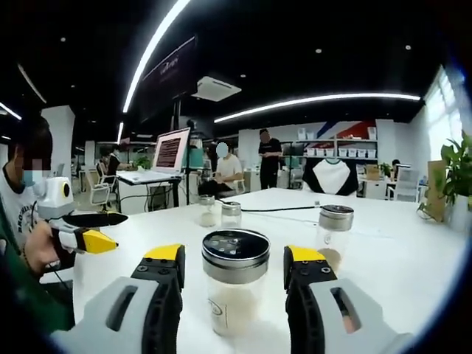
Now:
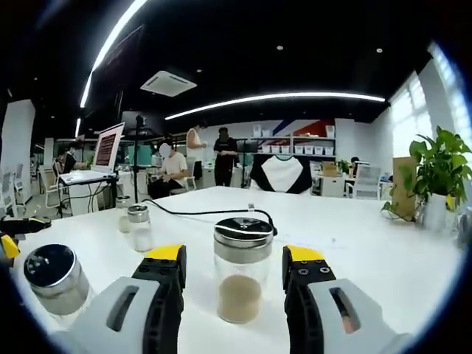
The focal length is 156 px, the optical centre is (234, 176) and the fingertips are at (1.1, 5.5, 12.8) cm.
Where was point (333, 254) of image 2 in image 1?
[370, 250]
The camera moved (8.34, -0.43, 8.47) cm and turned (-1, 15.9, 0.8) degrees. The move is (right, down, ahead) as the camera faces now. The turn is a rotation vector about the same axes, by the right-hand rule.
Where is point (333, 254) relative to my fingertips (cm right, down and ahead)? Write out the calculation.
Same point in image 1: (370, 250)
Lens distortion: too large to triangulate
Depth by eye ≈ 24.4 cm
Right of the camera ≈ 20.4 cm
Down from the camera ≈ 16.1 cm
Offset = (right, down, depth) - fingertips = (20.4, 16.1, 24.4) - (1.1, 5.5, 12.8) = (19.3, 10.6, 11.6) cm
Is that point where the fingertips would close? no
